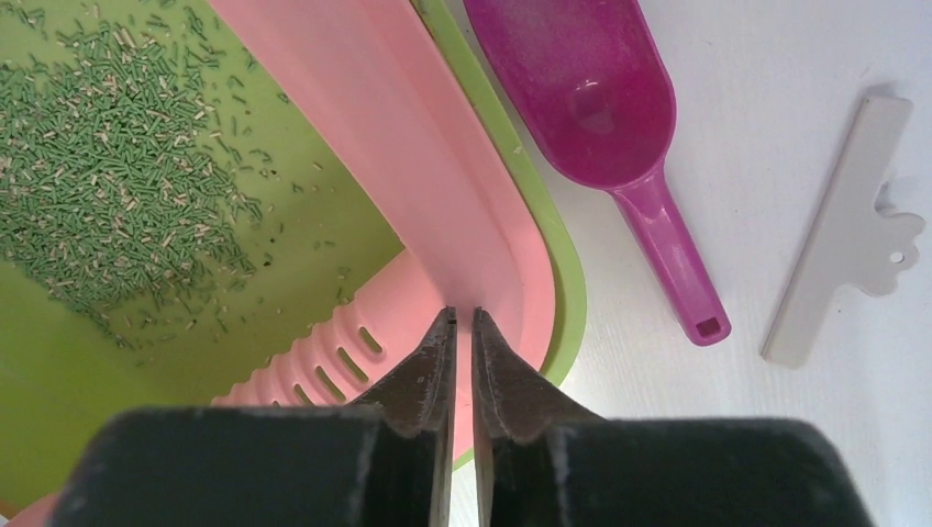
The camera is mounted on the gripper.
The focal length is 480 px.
Operator: Which is nearer to the fingertips of the gripper, the magenta scoop or the litter box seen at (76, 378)? Use a full sentence.
Robot: In the comparison of the magenta scoop and the litter box, the gripper's nearest is the magenta scoop.
